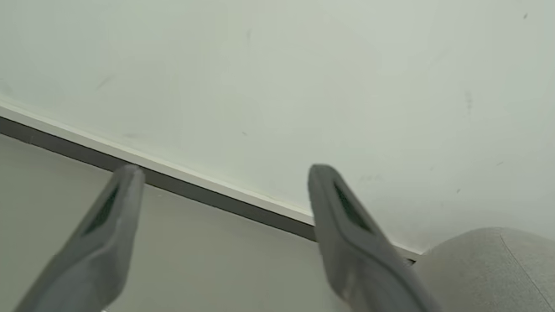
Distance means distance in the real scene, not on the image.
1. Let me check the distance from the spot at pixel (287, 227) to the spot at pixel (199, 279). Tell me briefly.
Straight line: 28.4 centimetres.
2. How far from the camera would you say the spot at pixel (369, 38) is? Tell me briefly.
73.0 centimetres from the camera.
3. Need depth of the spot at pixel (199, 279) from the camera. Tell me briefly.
Roughly 73.0 centimetres.
